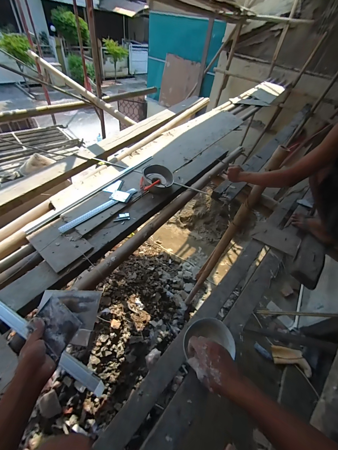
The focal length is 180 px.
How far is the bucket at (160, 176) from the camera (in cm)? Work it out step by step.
Edges: (140, 180), (174, 180)
Actual size ≈ 20.4 cm
Size in the image = 174 - 140 = 34 px
Distance = focal length * actual size / size in the image = 180 * 20.4 / 34 = 108.0 cm
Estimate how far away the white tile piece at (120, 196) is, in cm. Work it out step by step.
Edges: (111, 194), (130, 198)
Actual size ≈ 10.8 cm
Size in the image = sqrt((130 - 111)^2 + (198 - 194)^2) = 19 px
Distance = focal length * actual size / size in the image = 180 * 10.8 / 19 = 102.3 cm
